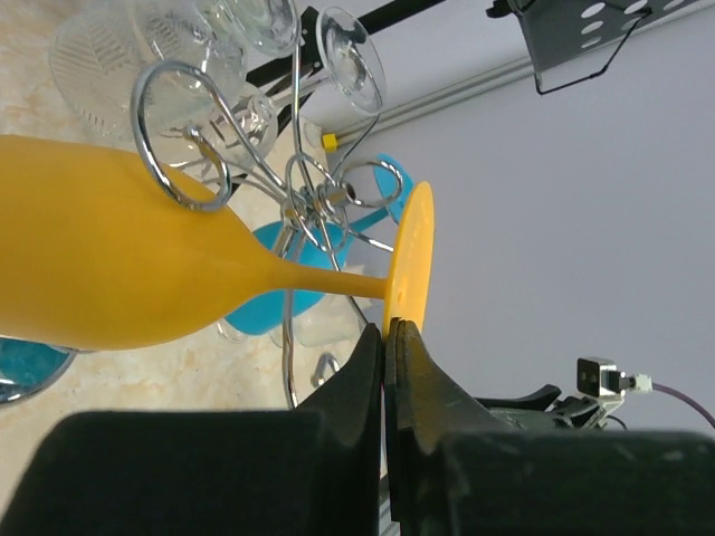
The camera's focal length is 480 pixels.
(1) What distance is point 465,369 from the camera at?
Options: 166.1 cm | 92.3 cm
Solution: 92.3 cm
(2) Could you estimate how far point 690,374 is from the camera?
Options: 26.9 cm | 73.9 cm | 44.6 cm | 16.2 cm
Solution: 73.9 cm
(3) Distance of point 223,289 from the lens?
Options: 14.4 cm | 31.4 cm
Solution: 14.4 cm
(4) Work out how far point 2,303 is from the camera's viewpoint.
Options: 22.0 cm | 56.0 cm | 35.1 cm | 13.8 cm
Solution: 13.8 cm
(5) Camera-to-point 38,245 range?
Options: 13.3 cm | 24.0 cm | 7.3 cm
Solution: 13.3 cm
